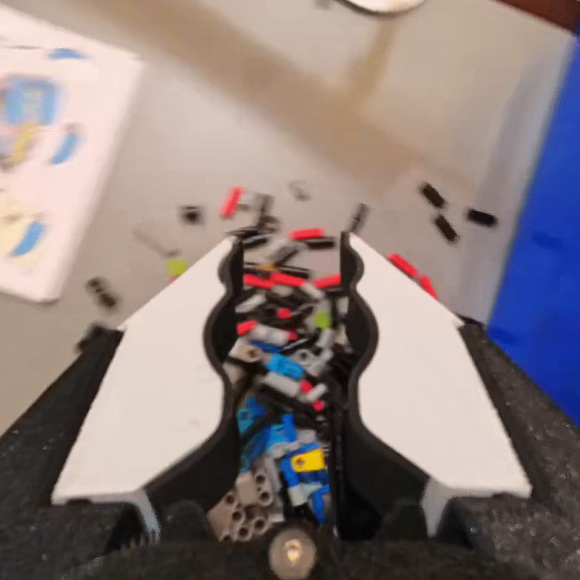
[INFO] pixel column 560, row 96 distance from lens (cm): 21.6
[INFO] pixel column 77, row 367 distance from lens (cm): 8.5
[INFO] pixel column 263, row 139 distance from lens (cm): 21.7
[INFO] pixel column 562, row 201 distance from lens (cm): 17.5
[INFO] pixel column 520, row 36 distance from lens (cm): 22.5
